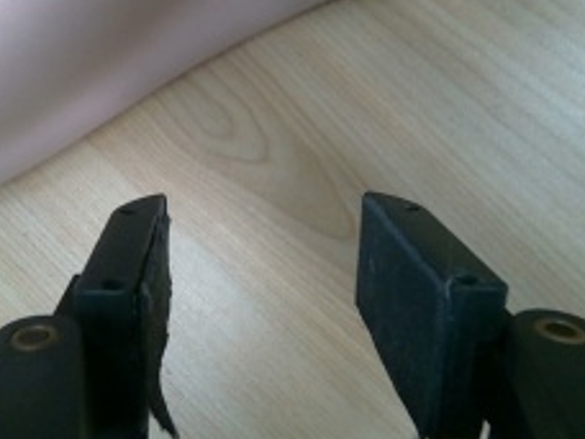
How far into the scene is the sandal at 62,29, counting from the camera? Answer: Around 0.112m.
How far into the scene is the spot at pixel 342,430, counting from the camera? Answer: Around 0.181m.
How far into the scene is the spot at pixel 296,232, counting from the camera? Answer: Around 0.177m.
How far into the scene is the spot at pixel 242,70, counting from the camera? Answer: Around 0.174m.
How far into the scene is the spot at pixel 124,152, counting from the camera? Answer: Around 0.176m.
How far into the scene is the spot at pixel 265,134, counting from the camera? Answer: Around 0.175m.
